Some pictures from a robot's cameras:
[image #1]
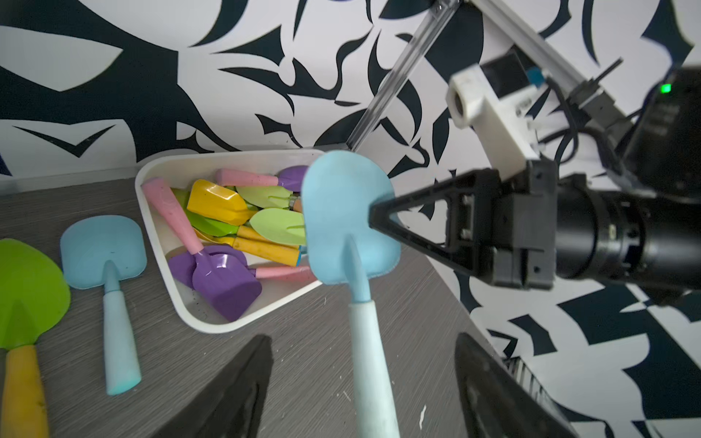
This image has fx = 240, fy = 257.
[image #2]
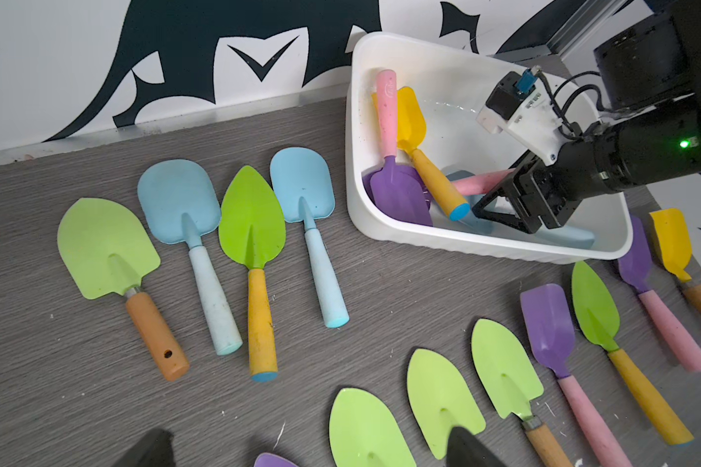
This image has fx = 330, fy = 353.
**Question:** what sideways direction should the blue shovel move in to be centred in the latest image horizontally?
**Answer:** right

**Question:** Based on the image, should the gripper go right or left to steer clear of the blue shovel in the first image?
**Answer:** right

